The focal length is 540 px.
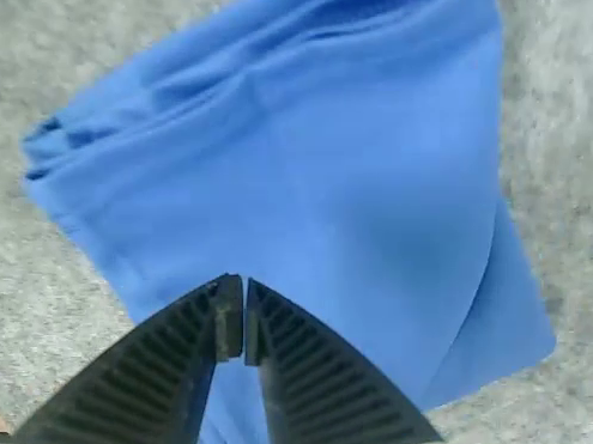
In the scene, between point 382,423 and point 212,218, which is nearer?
point 382,423

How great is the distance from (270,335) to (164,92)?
0.100 metres

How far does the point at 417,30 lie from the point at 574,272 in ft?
0.400

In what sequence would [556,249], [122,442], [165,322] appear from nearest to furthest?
[122,442]
[165,322]
[556,249]

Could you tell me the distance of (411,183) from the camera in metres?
0.193

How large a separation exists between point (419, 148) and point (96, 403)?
0.137 meters

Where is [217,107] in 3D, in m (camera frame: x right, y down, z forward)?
(-0.026, -0.038, 0.177)

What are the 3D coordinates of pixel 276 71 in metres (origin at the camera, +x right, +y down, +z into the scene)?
(-0.007, -0.049, 0.175)

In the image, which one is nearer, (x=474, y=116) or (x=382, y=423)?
(x=382, y=423)

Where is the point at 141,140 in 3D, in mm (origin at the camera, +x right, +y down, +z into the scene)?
(-52, -27, 180)

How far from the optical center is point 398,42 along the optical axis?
6.77 inches

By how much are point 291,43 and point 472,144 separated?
69mm

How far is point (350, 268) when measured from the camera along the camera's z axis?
20.3 centimetres

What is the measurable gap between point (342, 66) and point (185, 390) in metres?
0.119

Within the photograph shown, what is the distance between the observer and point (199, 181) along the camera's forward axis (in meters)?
0.193

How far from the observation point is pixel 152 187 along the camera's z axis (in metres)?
0.191

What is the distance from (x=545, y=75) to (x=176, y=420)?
16.6 centimetres

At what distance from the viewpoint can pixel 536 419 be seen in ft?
0.863

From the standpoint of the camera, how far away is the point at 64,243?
20.6 centimetres

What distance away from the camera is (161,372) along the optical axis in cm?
9.6

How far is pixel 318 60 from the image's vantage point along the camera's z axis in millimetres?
174

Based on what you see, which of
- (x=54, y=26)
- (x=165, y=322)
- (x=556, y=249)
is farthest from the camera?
(x=556, y=249)
